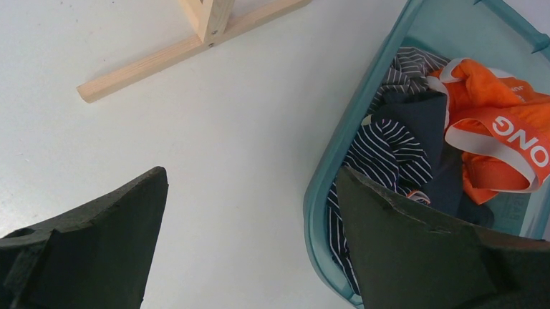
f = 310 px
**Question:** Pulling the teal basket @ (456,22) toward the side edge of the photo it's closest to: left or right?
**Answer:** Right

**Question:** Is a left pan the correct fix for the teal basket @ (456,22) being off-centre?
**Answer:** No

